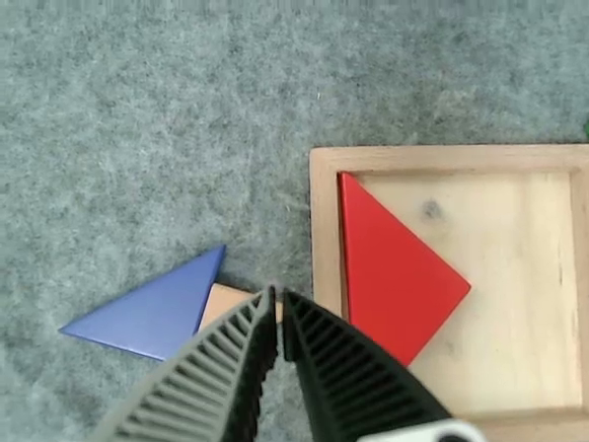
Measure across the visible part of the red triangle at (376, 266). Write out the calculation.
Actual size: about 3.2 cm
Edge pixels: (347, 299), (409, 231)
Apparent size = sqrt((409 - 347)^2 + (299 - 231)^2) = 92 px
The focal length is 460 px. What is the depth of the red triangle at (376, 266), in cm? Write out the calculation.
Distance from the camera = focal length * actual size / apparent size = 460 * 3.2 / 92 = 16.0 cm
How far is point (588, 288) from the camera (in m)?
0.166
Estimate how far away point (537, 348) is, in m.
0.169
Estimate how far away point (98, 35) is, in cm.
16.1
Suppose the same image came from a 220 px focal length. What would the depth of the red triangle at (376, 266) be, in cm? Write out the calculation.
Distance from the camera = focal length * actual size / apparent size = 220 * 3.2 / 92 = 7.7 cm
